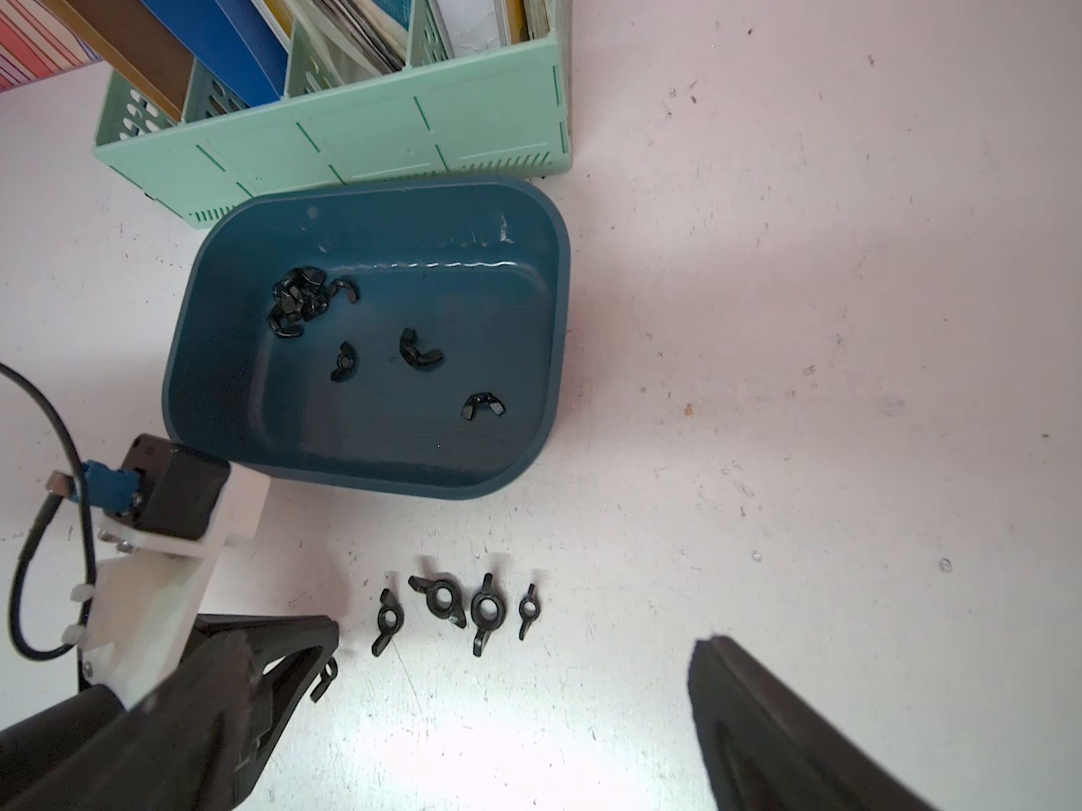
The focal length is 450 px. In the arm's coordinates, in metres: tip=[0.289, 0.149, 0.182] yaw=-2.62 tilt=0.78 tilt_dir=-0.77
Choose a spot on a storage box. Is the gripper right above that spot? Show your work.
Storage box: pixel (414, 224)
Where the gripper would land: (563, 589)
Gap right in the image ~ -0.084 m
Gap up in the image ~ 0.209 m
Image right, in the arm's axes = (cos(yaw), sin(yaw)) = (cos(-2.62), sin(-2.62)) = (-0.867, -0.498)
Image up, in the arm's axes = (-sin(yaw), cos(yaw)) = (0.498, -0.867)
Move = gap right * image right + gap up * image up = -0.084 * (-0.867, -0.498) + 0.209 * (0.498, -0.867) = (0.177, -0.139) m
Target = tip + move = (0.289, 0.149) + (0.177, -0.139) = (0.466, 0.010) m
Length of the move = sqrt(0.177**2 + (-0.139)**2) = 0.225 m
Lined up (within 0.02 m)? 0.225 >= 0.02, so no
